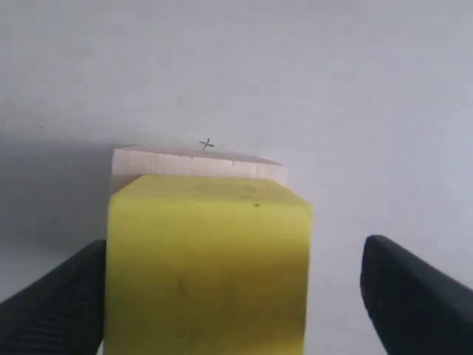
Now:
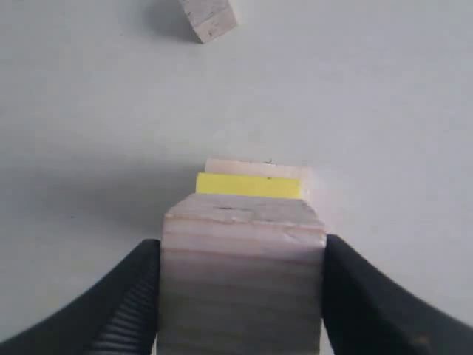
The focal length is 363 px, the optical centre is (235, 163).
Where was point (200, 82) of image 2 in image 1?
[97, 14]
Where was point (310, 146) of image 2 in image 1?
[264, 121]
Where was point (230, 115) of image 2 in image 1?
[148, 71]
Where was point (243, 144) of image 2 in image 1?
[168, 116]
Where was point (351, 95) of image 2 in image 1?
[320, 50]
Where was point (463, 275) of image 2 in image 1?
hidden
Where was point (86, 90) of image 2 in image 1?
out of view
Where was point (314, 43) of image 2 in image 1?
out of view
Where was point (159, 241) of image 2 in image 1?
on the gripper
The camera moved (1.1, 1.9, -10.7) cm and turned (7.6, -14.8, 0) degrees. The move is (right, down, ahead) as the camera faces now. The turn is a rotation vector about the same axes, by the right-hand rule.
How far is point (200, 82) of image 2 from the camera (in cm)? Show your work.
Same point in image 1: (97, 14)
Lens distortion: small
Corrected for the turn = (97, 14) rotated by (-7.6, 14.8, 0) degrees = (200, 75)
Disparity in y = 75 - 82 = -7 px, too small to triangulate
Estimated depth ≈ 36.2 cm
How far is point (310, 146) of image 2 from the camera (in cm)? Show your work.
Same point in image 1: (264, 121)
Lens distortion: small
Corrected for the turn = (264, 121) rotated by (-7.6, 14.8, 0) degrees = (362, 169)
Disparity in x = 362 - 310 = 52 px
Pixels from centre = 362 - 235 = 127 px
Depth = (focal length × move right - pixels from centre × move ahead) / disparity = (363 × 1.1 - 127 × (-10.7)) / 52 = (399.3 - (-1358.9)) / 52 = 1758.2 / 52 = 33.8 cm
